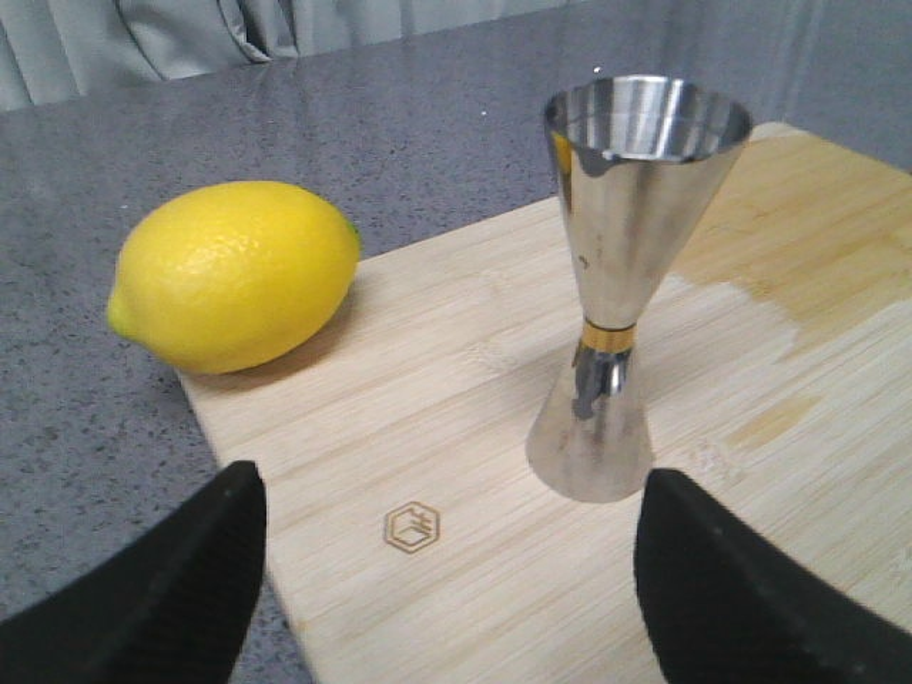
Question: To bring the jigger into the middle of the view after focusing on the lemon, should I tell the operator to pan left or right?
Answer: right

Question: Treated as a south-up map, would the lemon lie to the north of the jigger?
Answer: yes

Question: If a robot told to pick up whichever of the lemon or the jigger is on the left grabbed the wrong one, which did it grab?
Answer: the jigger

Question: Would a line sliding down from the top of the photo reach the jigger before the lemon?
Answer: yes

